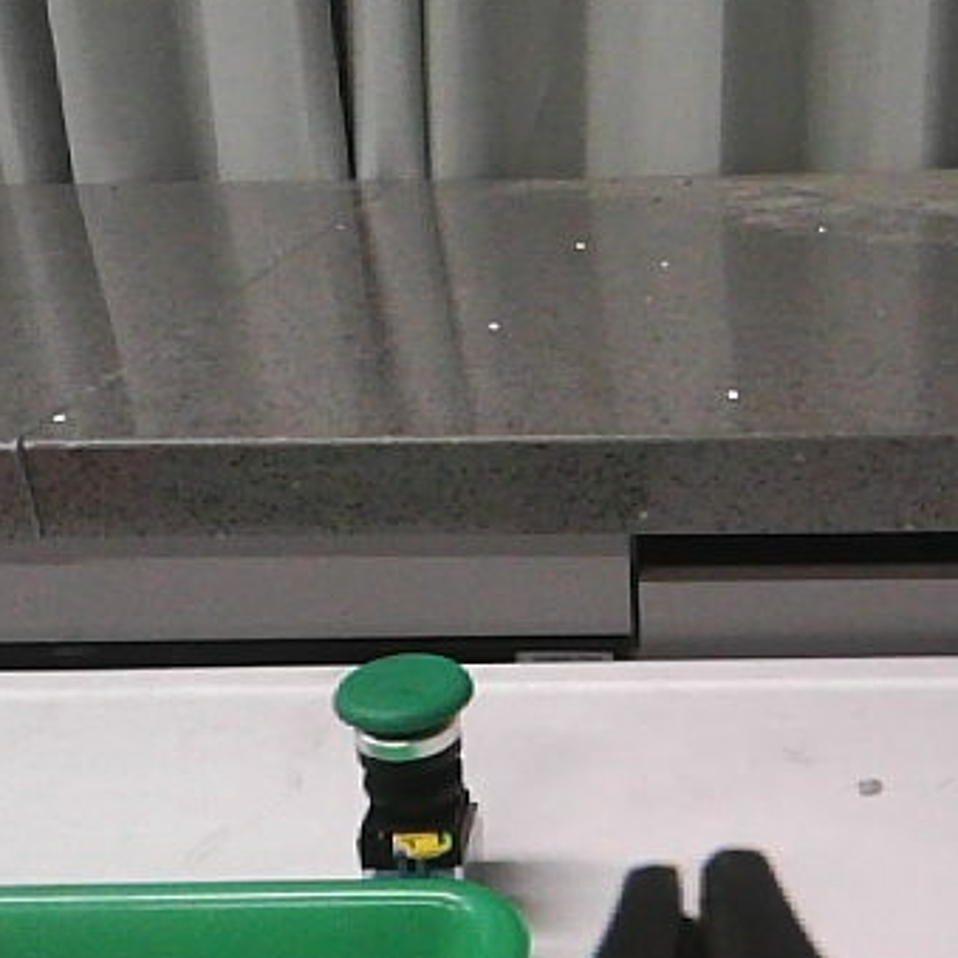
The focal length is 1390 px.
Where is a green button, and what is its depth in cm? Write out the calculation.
Position in the image: (405, 693)
Edges: (334, 695), (470, 695)
Apparent size = 470 - 334 = 136 px
Real size ≈ 3.7 cm
Depth = focal length * real size / apparent size = 1390 * 3.7 / 136 = 37.8 cm
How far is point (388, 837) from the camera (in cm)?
39.6
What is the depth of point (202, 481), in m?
0.526
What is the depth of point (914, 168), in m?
1.137
